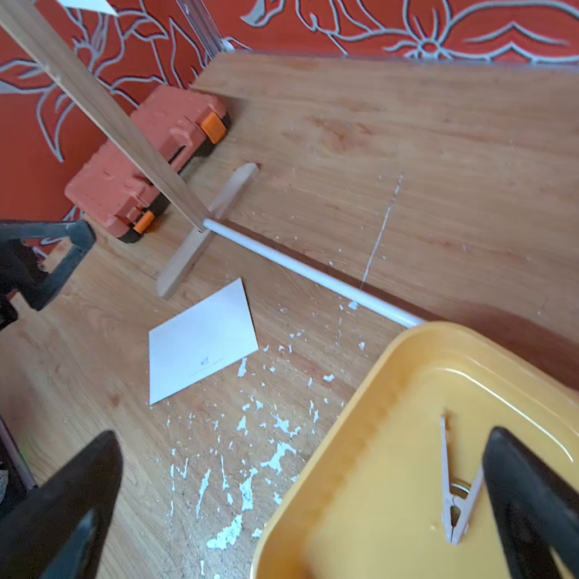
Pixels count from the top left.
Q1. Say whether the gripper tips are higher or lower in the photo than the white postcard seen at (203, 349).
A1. The gripper tips are lower in the photo.

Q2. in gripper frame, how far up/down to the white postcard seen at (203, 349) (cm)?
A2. Move 22.9cm down.

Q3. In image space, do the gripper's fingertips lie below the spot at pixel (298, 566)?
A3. No.

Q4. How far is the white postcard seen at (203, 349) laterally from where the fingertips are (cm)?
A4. 12.4cm left, approximately.

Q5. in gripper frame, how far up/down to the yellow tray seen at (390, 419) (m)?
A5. Shift 0.197m down.

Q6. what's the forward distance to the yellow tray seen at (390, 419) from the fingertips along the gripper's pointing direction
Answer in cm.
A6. I'd say 16.8cm.

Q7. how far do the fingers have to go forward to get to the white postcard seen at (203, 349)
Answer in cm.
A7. Close to 28.4cm.

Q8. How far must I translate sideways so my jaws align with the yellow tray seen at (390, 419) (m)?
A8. Close to 0.074m right.

